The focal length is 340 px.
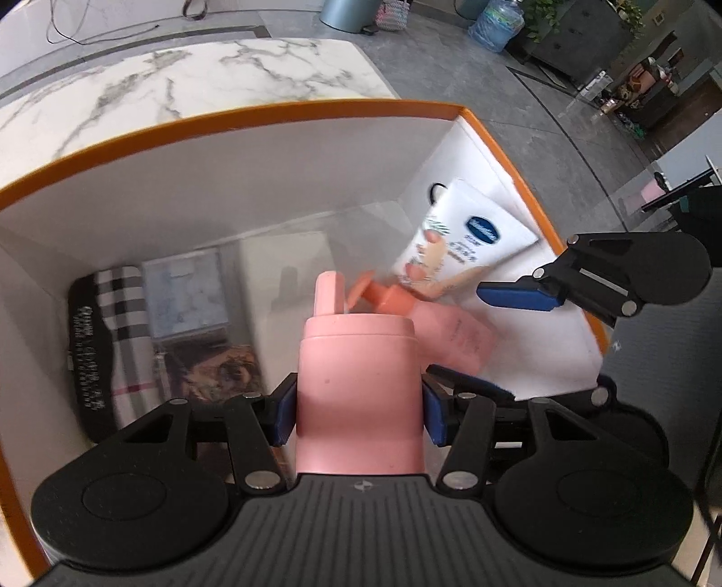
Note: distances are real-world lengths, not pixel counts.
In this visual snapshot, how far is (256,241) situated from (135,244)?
0.077m

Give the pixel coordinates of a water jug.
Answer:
(496,22)

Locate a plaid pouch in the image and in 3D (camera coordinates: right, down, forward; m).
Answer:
(108,342), at (-0.145, 0.024, 0.151)

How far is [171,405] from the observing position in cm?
8.6

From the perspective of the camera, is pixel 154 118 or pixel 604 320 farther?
pixel 154 118

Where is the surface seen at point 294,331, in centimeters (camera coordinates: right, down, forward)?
(-3.8, 1.7, 18.8)

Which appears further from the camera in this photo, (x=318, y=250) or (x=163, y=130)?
(x=318, y=250)

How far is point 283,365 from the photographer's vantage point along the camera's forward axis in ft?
0.589

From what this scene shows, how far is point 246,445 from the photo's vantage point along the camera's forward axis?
7.2 centimetres

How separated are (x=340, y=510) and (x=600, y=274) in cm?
15.1

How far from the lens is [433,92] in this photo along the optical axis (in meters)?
1.139

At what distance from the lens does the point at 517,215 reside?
0.191m

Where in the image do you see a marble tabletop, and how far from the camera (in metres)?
(180, 90), 0.258 metres

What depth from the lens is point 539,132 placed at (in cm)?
137.9

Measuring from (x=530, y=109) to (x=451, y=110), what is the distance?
1799 millimetres

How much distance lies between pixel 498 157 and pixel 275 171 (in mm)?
137

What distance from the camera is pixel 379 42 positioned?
118.8 centimetres

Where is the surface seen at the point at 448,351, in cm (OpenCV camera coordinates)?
(5.4, 3.1, 20.5)

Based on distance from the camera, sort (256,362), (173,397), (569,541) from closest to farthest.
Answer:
1. (569,541)
2. (173,397)
3. (256,362)

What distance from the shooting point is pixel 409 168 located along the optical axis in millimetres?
243

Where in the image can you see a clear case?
(187, 294)

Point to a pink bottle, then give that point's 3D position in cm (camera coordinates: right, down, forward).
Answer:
[356, 388], at (-0.2, 3.0, 11.4)
